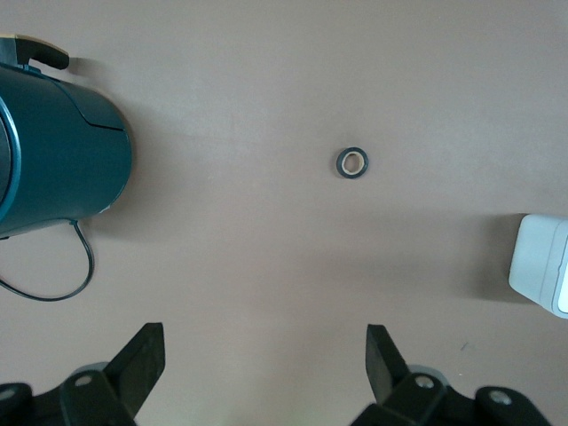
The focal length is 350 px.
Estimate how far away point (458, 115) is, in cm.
58.5
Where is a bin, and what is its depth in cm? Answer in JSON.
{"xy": [541, 264], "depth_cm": 53.2}
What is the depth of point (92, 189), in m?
0.501
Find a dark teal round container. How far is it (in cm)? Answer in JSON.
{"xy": [53, 160], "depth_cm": 39.9}
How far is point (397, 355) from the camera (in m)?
0.122
